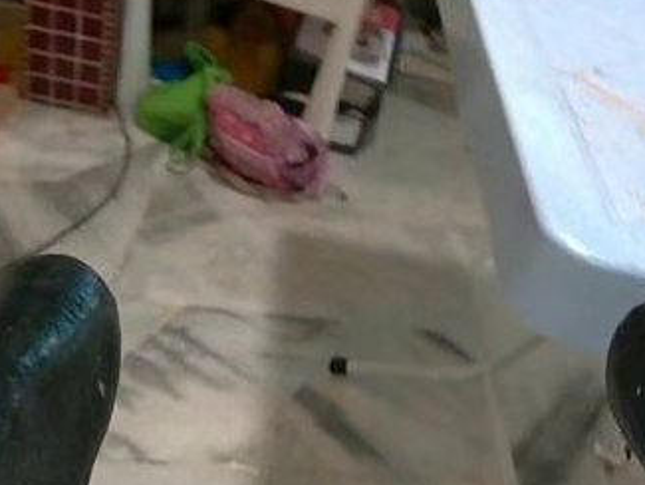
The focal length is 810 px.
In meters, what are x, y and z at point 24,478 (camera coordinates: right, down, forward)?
(-0.026, 0.020, 0.069)

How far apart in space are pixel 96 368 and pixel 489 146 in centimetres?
32.7

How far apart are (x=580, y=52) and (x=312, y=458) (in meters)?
0.73

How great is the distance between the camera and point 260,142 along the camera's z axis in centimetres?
140.4

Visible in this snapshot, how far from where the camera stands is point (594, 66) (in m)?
0.46

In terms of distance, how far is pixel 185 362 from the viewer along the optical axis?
113.8 centimetres

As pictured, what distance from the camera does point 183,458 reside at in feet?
3.34

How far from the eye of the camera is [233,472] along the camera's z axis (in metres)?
1.02

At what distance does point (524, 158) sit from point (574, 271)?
0.207 feet

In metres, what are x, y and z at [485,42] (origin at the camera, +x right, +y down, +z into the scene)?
(0.089, -0.109, 0.449)

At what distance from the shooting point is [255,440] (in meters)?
1.06

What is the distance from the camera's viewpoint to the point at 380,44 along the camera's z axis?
4.917ft

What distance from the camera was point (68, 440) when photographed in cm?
8.1

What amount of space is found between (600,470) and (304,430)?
0.44m

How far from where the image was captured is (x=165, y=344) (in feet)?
3.78

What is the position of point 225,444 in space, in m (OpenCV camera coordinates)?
(-0.127, 0.265, 1.049)
